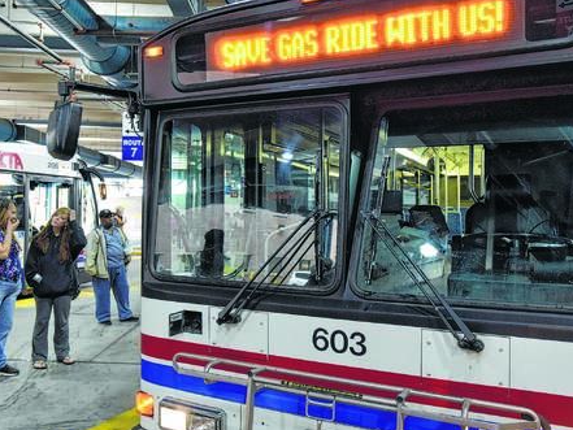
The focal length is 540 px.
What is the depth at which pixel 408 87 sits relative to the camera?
2.31m

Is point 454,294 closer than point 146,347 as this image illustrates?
Yes

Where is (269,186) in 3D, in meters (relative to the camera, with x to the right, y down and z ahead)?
(-0.09, -0.15, 2.72)

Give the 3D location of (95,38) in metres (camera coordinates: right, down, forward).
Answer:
(-2.95, -2.74, 8.30)

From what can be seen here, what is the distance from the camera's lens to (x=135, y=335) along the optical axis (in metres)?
7.89

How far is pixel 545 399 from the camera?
6.38 ft

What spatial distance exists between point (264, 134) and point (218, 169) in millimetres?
334

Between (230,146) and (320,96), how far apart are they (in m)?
0.59

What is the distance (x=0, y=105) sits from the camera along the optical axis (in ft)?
66.6

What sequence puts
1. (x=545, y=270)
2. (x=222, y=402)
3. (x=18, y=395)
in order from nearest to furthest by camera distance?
(x=545, y=270), (x=222, y=402), (x=18, y=395)

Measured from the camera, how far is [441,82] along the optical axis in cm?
224

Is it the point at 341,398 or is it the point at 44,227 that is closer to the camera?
the point at 341,398

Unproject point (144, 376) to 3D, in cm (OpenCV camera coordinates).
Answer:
(-74, 84, 285)

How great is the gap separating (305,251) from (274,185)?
16.9 inches

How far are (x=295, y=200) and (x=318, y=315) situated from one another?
0.56 m

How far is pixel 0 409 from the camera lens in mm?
4910

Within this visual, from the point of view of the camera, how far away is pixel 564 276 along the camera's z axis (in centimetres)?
210

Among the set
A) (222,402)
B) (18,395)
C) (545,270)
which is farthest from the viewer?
(18,395)

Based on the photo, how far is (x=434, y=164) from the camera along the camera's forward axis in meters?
2.55

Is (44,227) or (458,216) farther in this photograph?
(44,227)

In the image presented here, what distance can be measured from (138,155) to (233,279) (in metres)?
9.14

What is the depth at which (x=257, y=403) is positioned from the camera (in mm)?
2453

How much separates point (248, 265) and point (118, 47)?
325 inches
